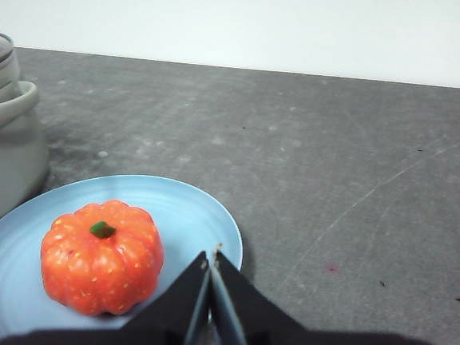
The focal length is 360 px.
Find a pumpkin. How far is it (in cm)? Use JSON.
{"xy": [101, 257], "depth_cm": 22.0}
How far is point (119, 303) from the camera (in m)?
0.226
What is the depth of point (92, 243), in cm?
22.6
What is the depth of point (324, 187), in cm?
38.0
